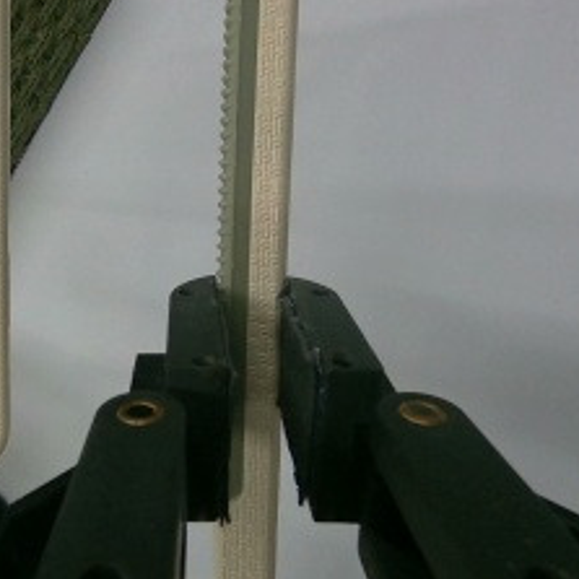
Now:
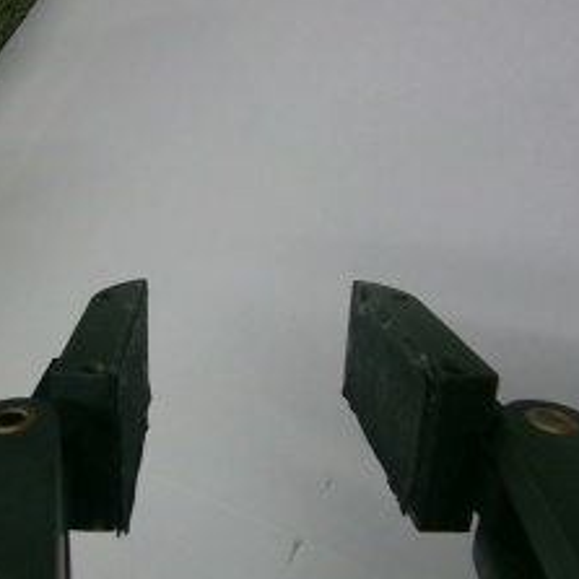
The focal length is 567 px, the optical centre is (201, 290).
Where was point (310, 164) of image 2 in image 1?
[505, 274]
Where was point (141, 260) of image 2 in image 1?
hidden
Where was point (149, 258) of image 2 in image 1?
hidden
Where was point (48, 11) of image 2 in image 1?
[114, 33]
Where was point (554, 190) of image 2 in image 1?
out of view
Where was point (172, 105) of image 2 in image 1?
[292, 168]
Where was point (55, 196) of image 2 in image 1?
[156, 276]
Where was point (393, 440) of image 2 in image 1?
on the gripper
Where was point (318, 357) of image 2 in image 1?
hidden
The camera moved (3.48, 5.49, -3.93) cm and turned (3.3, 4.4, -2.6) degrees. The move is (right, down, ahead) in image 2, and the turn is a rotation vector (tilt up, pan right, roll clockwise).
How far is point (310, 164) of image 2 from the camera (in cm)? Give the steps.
In image 1: (505, 274)
Lens distortion: small
Without the rotation = (505, 274) rotated by (-3.3, -4.4, 2.6) degrees = (451, 319)
Disparity in y = 319 - 164 = 155 px
Pixels from centre = 319 - 290 = 29 px
Depth = (focal length * move down - pixels from centre * move ahead) / disparity = (567 * 5.49 - 29 * (-3.93)) / 155 = (3112.83 - (-113.97)) / 155 = 3226.8 / 155 = 20.8 cm
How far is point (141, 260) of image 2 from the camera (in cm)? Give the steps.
In image 1: hidden, so can't triangulate
Depth ~ 23.0 cm
